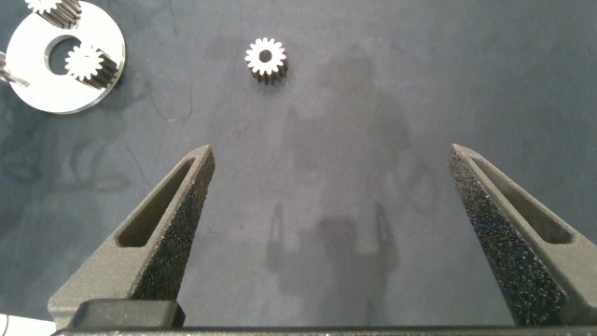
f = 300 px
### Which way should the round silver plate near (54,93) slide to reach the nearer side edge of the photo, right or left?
left

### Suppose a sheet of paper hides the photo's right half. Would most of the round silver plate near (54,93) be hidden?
no

